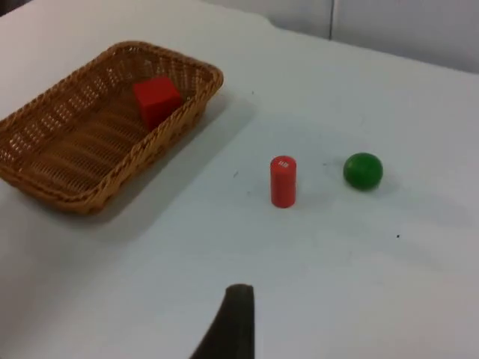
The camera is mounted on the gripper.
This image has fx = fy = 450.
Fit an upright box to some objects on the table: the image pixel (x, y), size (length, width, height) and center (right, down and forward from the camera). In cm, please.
red cylinder: [283, 168]; [2.8, 2.3, 6.0]; [4.9, 0.7, 51.6] cm
green ball: [364, 171]; [4.2, 3.0, 3.8]; [14.4, -0.4, 53.5] cm

